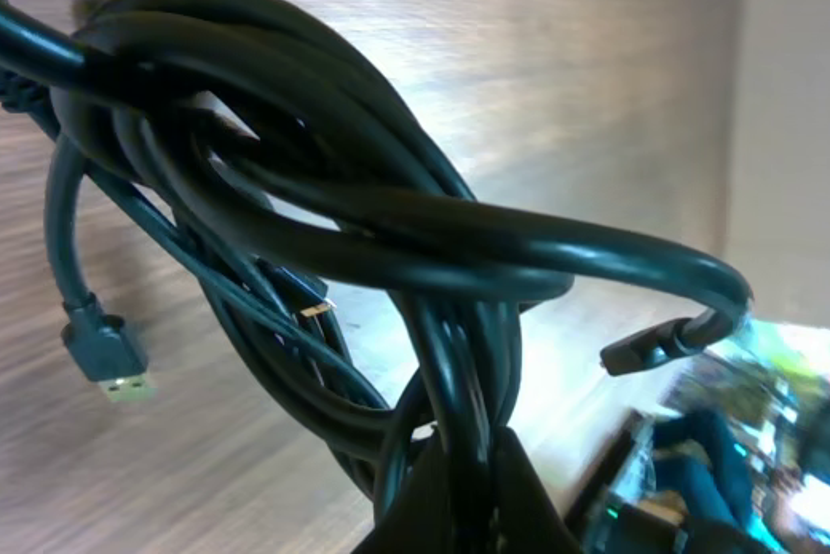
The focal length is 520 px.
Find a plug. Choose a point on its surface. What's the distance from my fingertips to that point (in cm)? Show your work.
Where the fingertips would meet: pixel (473, 451), depth ≈ 9.5 cm
Plug: pixel (99, 340), depth ≈ 15.0 cm
Ahead = object depth - fingertip depth = 15.0 - 9.5 = 5.5 cm
Right of the fingertips ≈ -11.0 cm
Down from the fingertips ≈ -1.2 cm
Total distance = sqrt(ahead^2 + right^2 + down^2) = sqrt(5.5^2 + (-11.0)^2 + (-1.2)^2) = 12.4 cm
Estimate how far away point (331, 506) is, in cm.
25.0
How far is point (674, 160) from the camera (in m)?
0.581
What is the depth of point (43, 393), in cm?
15.2
